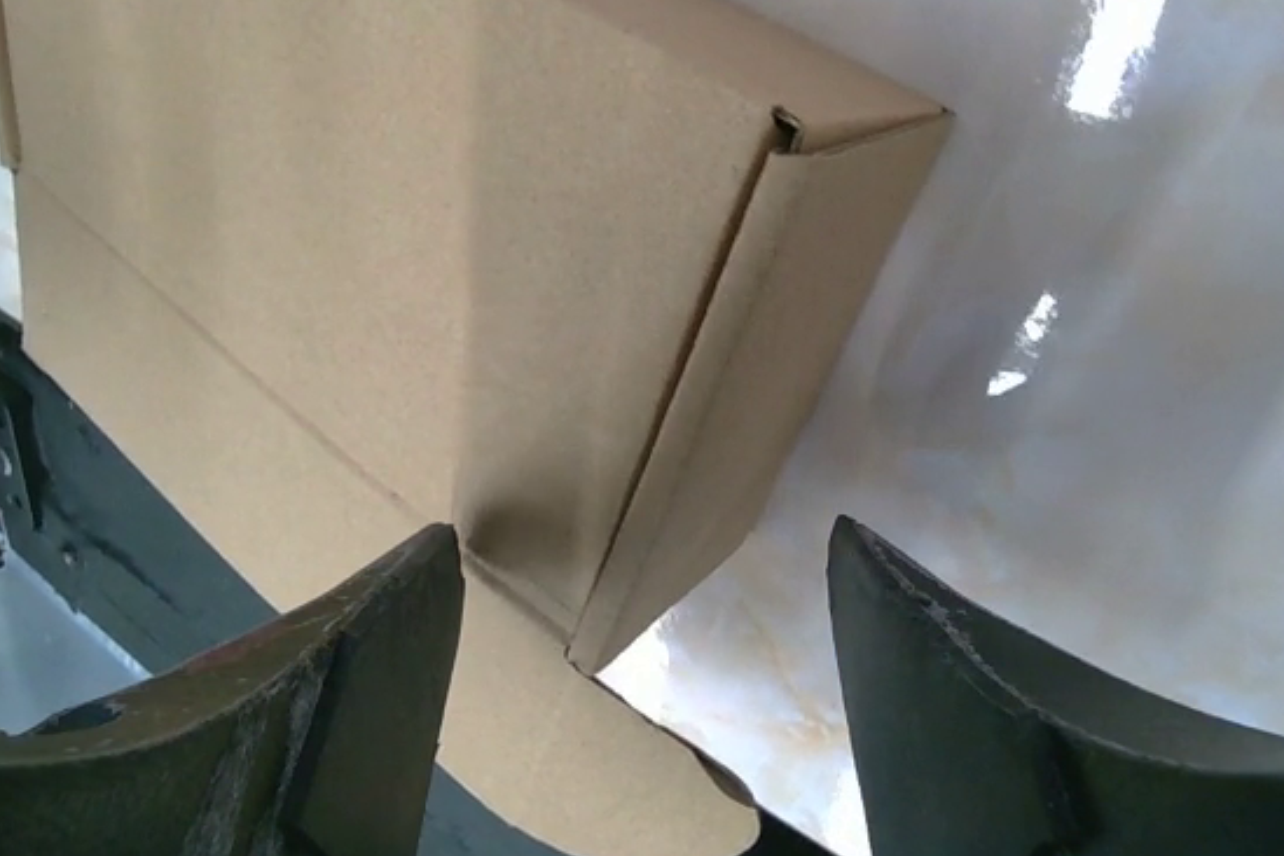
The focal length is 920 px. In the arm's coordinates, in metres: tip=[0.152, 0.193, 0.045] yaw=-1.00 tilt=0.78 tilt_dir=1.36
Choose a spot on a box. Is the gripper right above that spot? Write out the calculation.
Box: pixel (426, 211)
Spot straight below the gripper: (645, 541)
Offset right in the picture ≈ -0.024 m
Offset up in the picture ≈ 0.053 m
Picture right, in the arm's axes = (cos(yaw), sin(yaw)) = (cos(-1.00), sin(-1.00)) = (0.540, -0.841)
Picture up, in the arm's axes = (-sin(yaw), cos(yaw)) = (0.841, 0.540)
Move = offset right · picture right + offset up · picture up = -0.024 · (0.540, -0.841) + 0.053 · (0.841, 0.540) = (0.032, 0.049) m
Target = tip + move = (0.152, 0.193) + (0.032, 0.049) = (0.184, 0.242) m
Length of the move = √(0.032² + 0.049²) = 0.059 m
Lined up (within 0.02 m)? 0.059 ≥ 0.02, so no
